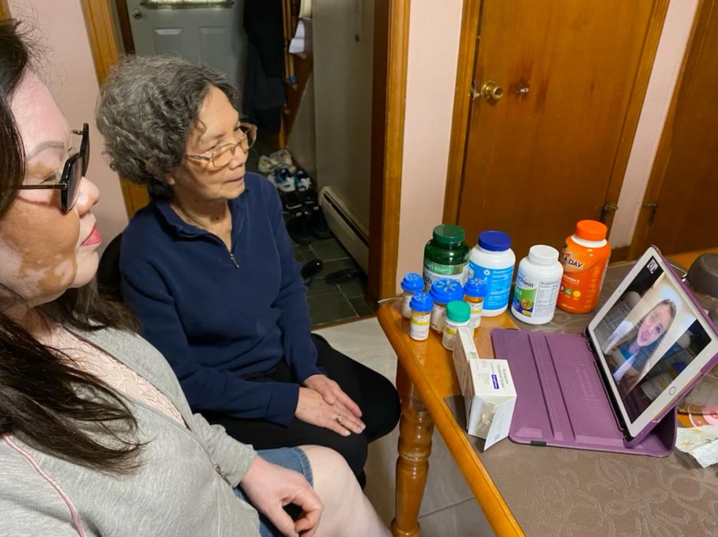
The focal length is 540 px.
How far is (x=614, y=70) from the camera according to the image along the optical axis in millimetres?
2109

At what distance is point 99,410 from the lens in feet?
2.18

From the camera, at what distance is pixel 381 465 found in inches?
63.6

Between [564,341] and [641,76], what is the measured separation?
5.49 feet

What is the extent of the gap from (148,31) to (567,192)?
9.83ft

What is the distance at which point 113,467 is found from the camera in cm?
64

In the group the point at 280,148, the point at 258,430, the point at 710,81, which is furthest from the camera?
the point at 280,148

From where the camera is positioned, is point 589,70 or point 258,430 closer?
point 258,430

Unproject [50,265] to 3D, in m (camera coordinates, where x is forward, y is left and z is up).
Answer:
(0.62, 0.35, 0.00)

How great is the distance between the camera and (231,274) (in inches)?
44.4

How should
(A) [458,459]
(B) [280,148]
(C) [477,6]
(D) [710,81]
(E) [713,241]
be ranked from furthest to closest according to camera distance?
(B) [280,148]
(E) [713,241]
(D) [710,81]
(C) [477,6]
(A) [458,459]

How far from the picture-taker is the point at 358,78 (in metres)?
2.37

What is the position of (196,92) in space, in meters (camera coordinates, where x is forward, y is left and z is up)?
(1.00, 0.30, 0.33)

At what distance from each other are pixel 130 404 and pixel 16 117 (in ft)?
1.24

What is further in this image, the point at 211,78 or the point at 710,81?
the point at 710,81

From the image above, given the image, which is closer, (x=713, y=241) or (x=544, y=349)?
(x=544, y=349)

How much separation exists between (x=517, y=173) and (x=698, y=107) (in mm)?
836

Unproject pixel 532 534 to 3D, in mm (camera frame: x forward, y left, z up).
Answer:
(659, -211, -324)

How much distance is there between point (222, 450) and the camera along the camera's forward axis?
0.93 m

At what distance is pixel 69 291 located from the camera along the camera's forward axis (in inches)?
31.5

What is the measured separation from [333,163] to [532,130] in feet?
3.75

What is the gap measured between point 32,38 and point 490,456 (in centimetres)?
82

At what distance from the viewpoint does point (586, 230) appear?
988mm
